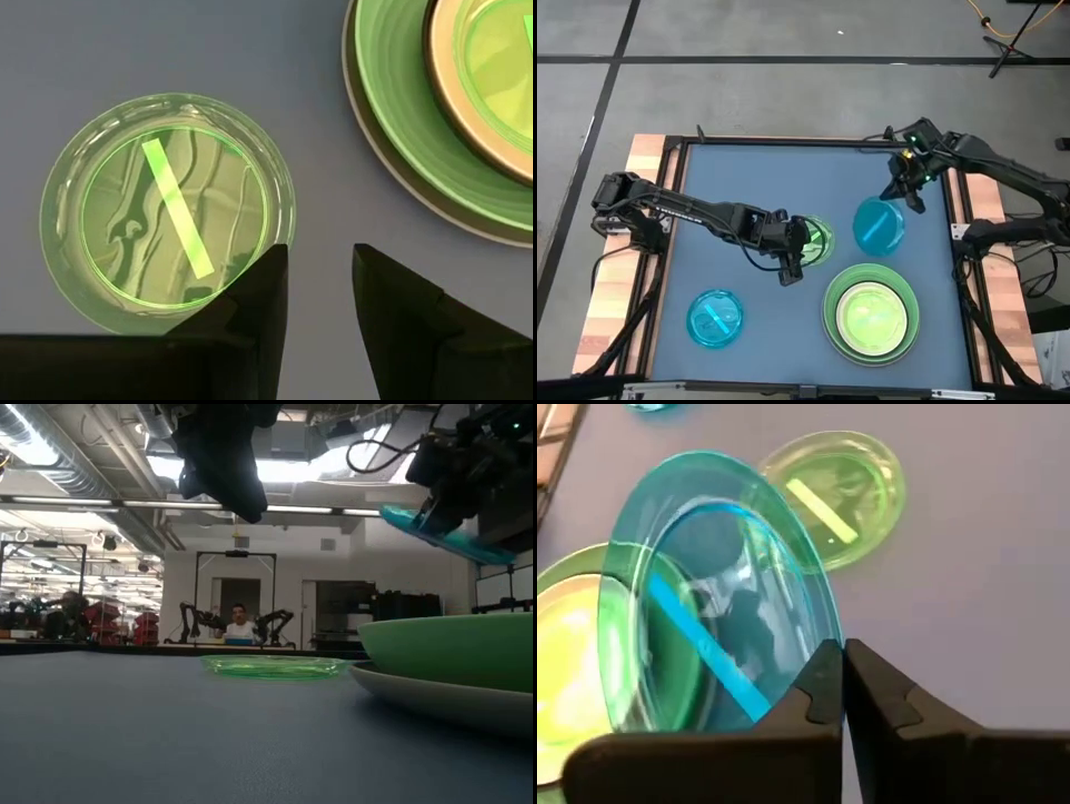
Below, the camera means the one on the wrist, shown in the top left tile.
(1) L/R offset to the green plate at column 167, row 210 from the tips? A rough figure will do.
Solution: 9 centimeters left to line up with the green plate at column 167, row 210.
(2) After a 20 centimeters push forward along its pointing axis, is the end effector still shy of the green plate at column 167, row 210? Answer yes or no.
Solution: No.
